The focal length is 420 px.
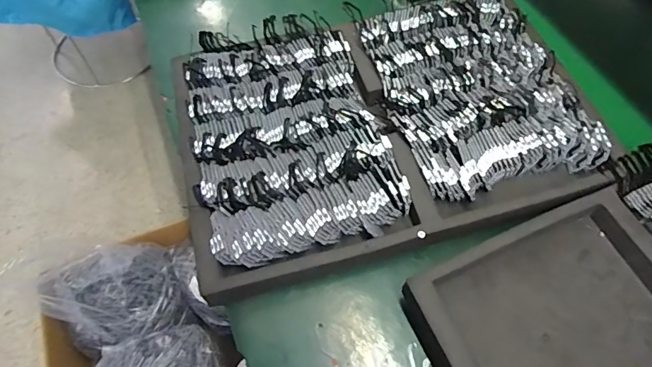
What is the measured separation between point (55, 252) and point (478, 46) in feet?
2.991

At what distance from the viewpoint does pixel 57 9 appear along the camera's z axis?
121.6 cm

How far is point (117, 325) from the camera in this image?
924mm

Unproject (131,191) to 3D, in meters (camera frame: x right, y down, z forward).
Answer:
(-0.580, 0.026, 1.282)

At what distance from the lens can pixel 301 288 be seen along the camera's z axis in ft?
1.319

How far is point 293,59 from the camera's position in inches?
19.47

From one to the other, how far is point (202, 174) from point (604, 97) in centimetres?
56.7

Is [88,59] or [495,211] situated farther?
[88,59]

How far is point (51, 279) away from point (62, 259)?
46 mm

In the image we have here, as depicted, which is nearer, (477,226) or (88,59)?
(477,226)

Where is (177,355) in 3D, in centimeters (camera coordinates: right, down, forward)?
(-30.8, 35.8, 88.9)

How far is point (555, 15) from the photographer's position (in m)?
1.003

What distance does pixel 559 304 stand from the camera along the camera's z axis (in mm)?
362

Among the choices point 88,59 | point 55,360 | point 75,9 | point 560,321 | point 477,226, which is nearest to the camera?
point 560,321

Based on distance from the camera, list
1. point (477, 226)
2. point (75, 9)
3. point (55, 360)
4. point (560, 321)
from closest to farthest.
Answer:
point (560, 321)
point (477, 226)
point (55, 360)
point (75, 9)

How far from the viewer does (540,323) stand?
0.355 meters

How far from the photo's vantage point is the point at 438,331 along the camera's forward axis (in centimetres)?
33.1

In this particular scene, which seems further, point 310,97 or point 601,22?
point 601,22

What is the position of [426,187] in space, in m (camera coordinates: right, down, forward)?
(0.097, 0.004, 0.402)

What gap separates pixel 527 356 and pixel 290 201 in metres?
0.246

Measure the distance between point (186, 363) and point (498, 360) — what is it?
72.6 cm

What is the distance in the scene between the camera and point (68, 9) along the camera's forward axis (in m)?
1.230

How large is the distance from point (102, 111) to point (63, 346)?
786mm
